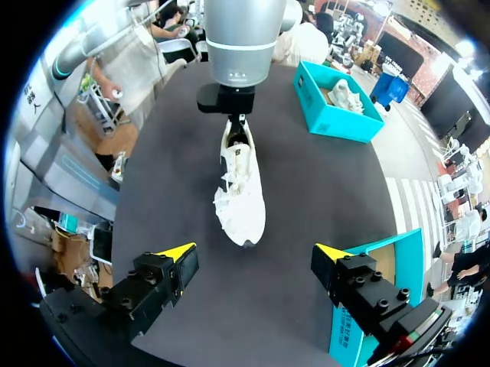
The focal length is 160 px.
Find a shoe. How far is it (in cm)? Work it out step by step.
Position in the image: (239, 200)
Edges: (218, 187), (259, 180)
Size in pixels = √((259 − 218)² + (187 − 180)²) = 42 px
Actual size ≈ 9.2 cm
Distance from the camera = focal length × actual size ÷ size in pixels = 160 × 9.2 ÷ 42 = 35.0 cm
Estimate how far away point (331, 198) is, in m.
0.449
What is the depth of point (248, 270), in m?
0.353
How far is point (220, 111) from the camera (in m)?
0.285
